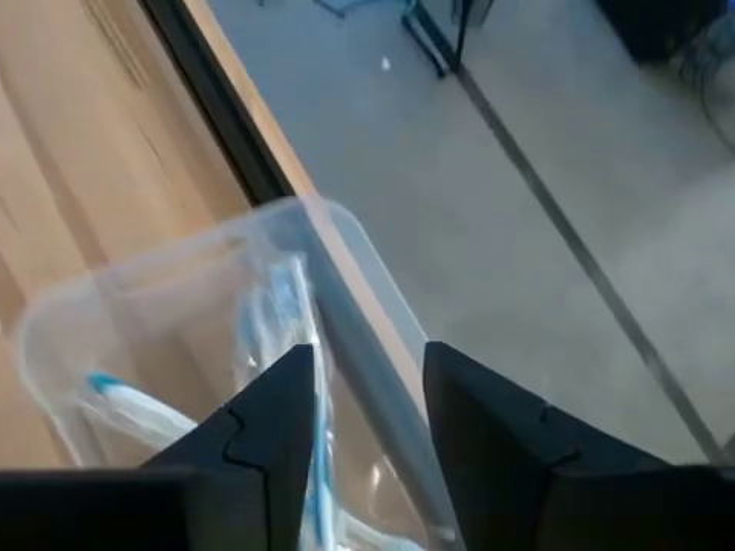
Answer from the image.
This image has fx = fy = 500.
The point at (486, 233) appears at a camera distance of 5.1 feet.
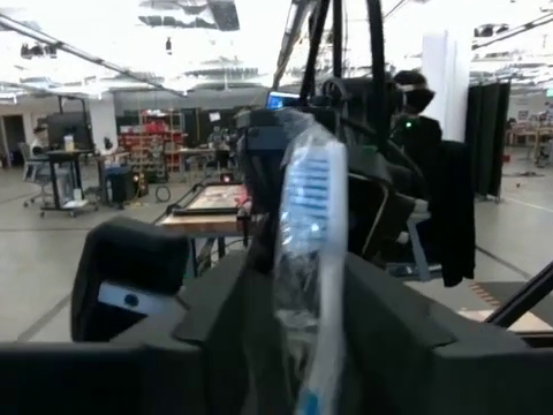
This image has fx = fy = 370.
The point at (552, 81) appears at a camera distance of 18.2 feet.
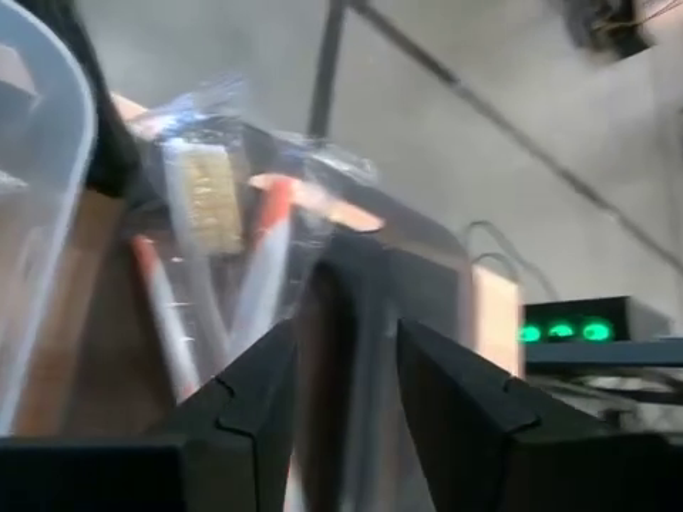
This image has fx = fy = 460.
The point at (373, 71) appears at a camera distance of 5.7 feet.
